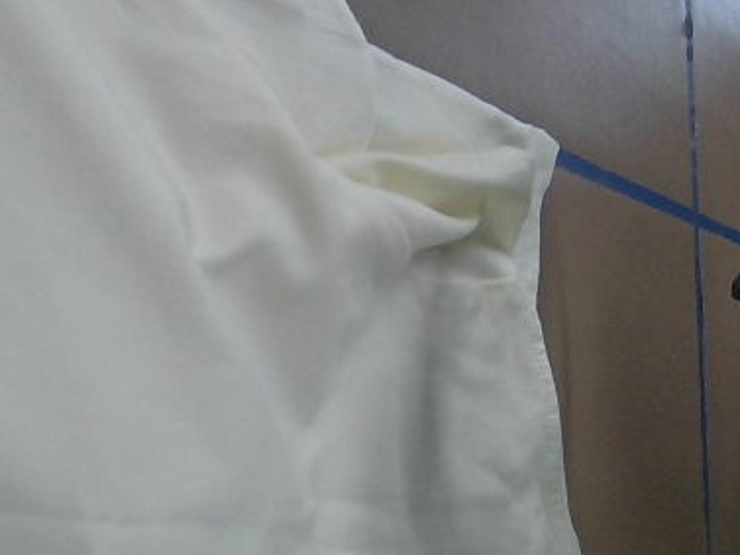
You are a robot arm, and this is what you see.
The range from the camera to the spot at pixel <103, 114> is 207 millimetres.
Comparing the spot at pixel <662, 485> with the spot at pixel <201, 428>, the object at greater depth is the spot at pixel <662, 485>.
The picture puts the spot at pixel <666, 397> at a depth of 561 millimetres.
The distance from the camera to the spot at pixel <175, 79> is 235 millimetres.
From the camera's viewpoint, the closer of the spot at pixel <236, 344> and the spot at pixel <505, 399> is the spot at pixel <236, 344>.
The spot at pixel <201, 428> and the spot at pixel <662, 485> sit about 399 millimetres from each other.
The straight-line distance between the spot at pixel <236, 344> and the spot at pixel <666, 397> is 392 millimetres.
